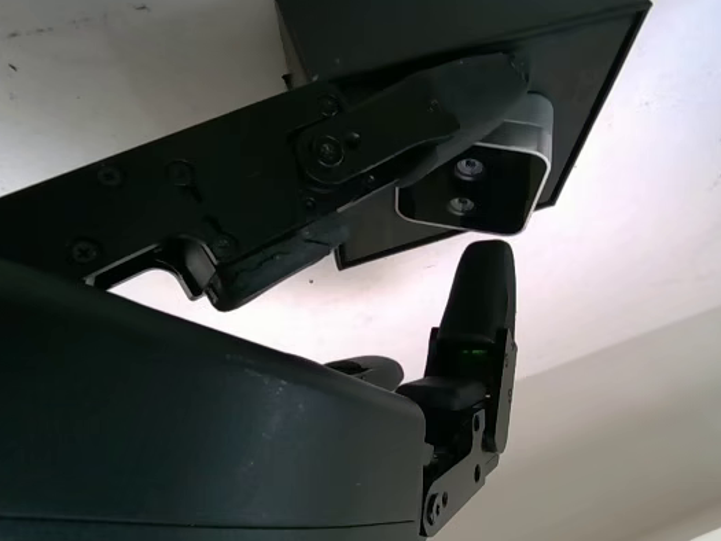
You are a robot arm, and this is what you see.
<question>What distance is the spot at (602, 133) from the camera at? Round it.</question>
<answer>24 cm</answer>
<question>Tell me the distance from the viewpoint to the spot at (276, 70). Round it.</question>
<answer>16 cm</answer>
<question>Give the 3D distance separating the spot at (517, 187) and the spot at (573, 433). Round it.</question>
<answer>94 cm</answer>
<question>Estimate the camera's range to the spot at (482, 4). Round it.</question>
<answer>13 cm</answer>
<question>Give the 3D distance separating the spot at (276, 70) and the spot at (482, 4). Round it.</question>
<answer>6 cm</answer>
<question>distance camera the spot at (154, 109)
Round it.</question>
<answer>16 cm</answer>
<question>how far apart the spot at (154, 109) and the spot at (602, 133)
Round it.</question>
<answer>19 cm</answer>
